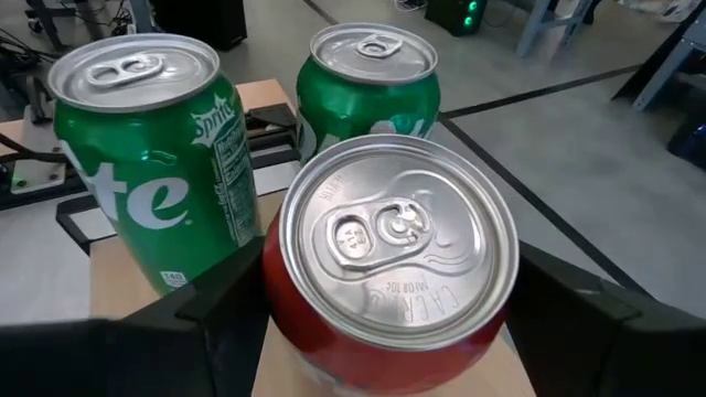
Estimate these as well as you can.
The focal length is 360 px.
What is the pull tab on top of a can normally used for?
It is normally used for opening the can.
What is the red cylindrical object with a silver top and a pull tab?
A beverage can
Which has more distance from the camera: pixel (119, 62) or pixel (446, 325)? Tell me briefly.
Pixel (119, 62) is further.
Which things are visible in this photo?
The photo shows one red can, two green cans, a light brown surface, black gripper fingers, some cables and a grey floor with dark lines.
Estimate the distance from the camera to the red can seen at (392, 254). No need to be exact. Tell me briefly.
Its depth is about 8 cm.
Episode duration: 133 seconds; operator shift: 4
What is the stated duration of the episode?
The stated duration of the episode is 133 seconds.
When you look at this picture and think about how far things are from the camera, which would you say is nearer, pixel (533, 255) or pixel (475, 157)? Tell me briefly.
Pretty sure it's pixel (533, 255).
